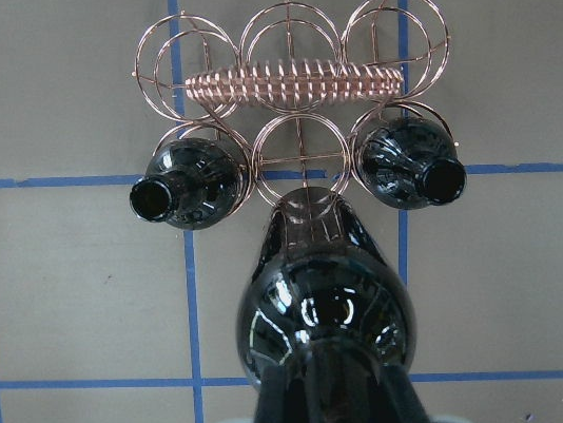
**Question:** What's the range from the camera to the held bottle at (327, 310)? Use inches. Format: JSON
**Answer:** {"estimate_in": 7.0}

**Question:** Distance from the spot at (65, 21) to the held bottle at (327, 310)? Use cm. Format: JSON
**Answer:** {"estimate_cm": 47.9}

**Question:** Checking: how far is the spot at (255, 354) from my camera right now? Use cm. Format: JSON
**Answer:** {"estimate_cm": 18.8}

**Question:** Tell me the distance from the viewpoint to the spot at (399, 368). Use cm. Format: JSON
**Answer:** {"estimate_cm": 14.5}

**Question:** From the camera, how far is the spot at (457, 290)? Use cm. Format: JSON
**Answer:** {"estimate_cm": 54.0}

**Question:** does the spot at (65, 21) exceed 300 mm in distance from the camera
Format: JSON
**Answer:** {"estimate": true}

